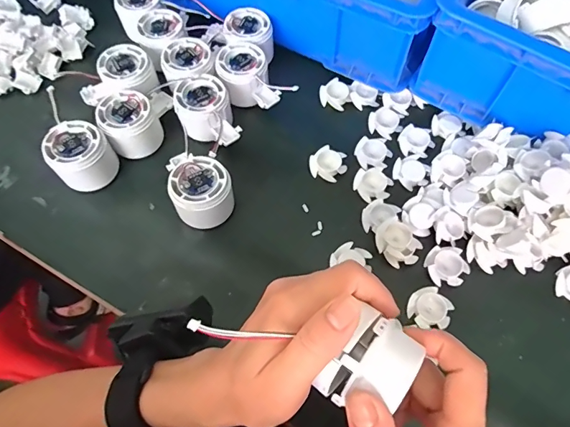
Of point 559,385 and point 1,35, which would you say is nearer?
point 559,385

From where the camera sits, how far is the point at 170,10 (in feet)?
1.699

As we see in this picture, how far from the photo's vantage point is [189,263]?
1.378ft

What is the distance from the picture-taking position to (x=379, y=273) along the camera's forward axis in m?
0.405

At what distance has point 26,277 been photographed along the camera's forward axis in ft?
2.162

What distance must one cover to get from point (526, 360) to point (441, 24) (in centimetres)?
33.3

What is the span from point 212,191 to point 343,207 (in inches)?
5.46

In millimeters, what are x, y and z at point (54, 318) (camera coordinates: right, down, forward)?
(-463, 213, 867)

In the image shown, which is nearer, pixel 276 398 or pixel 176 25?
pixel 276 398

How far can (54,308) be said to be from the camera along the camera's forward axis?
0.852 metres

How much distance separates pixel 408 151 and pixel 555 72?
158 mm

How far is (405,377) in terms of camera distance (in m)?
0.203

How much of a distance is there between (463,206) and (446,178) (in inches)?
1.53

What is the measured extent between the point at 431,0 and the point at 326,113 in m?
0.165

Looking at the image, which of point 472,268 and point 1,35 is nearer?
point 472,268

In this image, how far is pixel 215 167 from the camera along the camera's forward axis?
0.410 m

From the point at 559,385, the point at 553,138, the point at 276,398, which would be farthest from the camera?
the point at 553,138

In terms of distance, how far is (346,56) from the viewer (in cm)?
50.5

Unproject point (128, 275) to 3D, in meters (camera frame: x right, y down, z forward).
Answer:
(-0.151, 0.060, 0.412)

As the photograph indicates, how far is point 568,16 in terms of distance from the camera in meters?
0.398

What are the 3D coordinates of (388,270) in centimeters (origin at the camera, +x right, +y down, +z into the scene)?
(10.5, 5.7, 40.6)

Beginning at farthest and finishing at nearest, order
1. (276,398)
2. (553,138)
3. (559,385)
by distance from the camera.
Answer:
(553,138)
(559,385)
(276,398)

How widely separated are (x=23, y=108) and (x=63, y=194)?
0.138 meters
